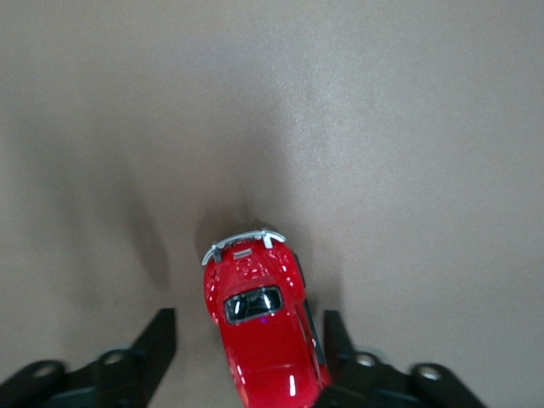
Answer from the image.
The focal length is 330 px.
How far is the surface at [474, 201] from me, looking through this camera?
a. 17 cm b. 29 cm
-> a
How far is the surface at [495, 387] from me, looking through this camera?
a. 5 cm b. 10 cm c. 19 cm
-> c
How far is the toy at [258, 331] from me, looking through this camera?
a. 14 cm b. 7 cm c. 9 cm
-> a
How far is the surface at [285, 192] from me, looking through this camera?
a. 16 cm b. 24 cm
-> a
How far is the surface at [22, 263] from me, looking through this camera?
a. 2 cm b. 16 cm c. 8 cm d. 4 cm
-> b
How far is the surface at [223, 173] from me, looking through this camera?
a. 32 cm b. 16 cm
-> b
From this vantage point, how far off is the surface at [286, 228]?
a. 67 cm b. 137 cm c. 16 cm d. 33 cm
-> c
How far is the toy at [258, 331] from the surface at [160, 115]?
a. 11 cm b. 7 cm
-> a
